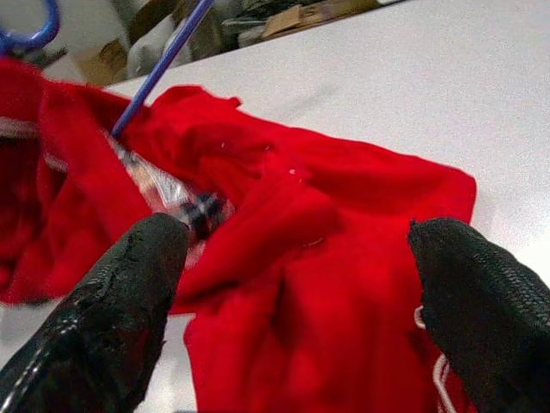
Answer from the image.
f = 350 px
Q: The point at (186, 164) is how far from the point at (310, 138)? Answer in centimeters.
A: 10.6 centimeters
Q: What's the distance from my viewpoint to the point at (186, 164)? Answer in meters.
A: 0.262 meters
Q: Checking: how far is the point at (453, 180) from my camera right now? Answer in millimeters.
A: 221 millimeters
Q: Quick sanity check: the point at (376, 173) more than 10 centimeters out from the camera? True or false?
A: True
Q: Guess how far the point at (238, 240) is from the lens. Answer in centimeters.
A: 17.9 centimeters
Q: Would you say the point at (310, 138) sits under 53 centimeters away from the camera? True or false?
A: True
